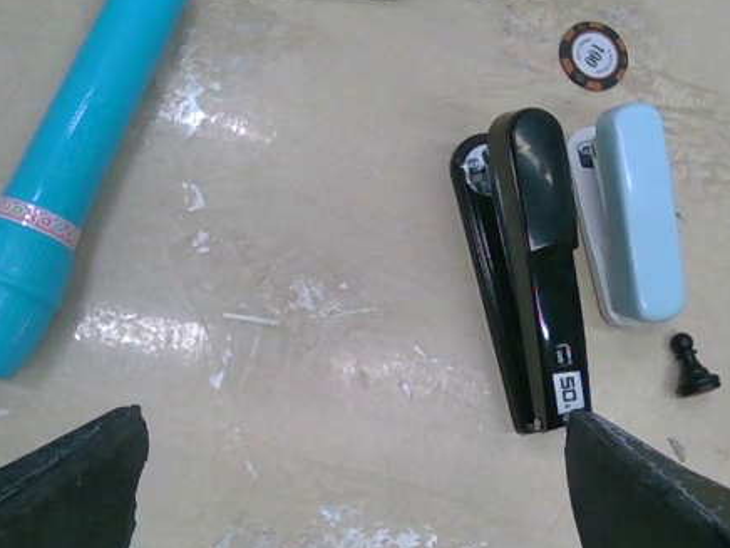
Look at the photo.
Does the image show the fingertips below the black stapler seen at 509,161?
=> Yes
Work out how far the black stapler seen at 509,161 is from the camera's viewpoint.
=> Approx. 30.7cm
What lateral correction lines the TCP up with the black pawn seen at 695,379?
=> Right: 16.1cm
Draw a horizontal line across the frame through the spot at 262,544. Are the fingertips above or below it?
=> Above
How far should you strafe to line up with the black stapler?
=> Right: 5.7cm
